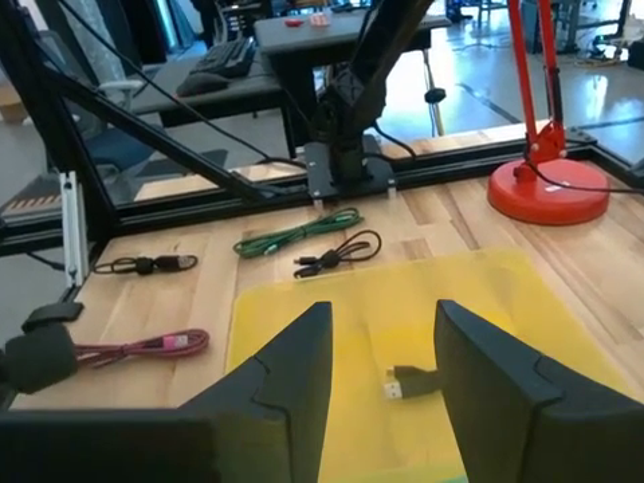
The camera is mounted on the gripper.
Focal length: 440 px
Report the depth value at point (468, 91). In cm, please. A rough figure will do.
368

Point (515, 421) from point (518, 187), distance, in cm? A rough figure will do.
54

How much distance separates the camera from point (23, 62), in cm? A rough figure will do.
51

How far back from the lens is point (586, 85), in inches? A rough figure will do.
137

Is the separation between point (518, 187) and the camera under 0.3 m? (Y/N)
N

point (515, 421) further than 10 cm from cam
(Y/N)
N

